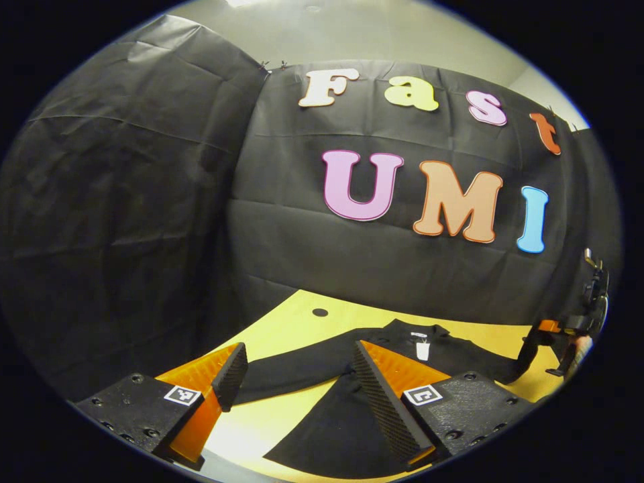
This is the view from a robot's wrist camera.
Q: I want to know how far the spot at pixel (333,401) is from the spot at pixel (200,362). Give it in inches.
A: 12.6 in
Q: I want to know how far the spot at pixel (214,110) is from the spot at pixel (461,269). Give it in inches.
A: 45.9 in
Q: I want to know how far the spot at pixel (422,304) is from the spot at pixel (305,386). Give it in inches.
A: 22.3 in
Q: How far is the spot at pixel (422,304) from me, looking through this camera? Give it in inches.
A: 27.6 in
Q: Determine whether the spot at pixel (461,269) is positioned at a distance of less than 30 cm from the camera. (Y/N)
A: N
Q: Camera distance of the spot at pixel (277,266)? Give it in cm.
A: 85.7 cm
